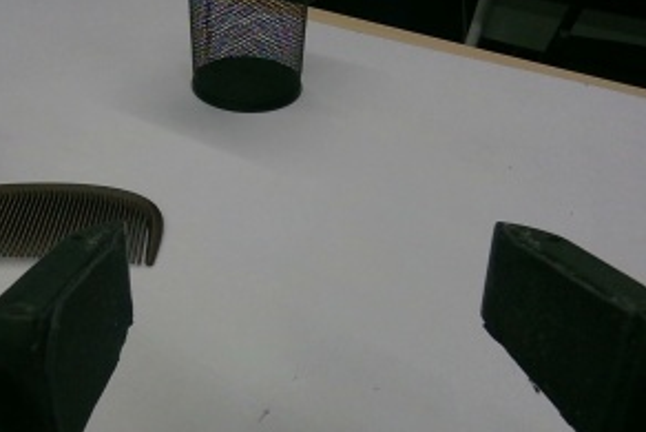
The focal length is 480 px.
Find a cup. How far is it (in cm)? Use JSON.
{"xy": [246, 38], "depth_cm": 30.4}
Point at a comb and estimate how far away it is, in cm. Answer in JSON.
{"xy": [40, 220], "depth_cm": 23.6}
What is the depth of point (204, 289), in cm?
21.8
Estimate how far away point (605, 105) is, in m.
0.373
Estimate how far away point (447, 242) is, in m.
0.248
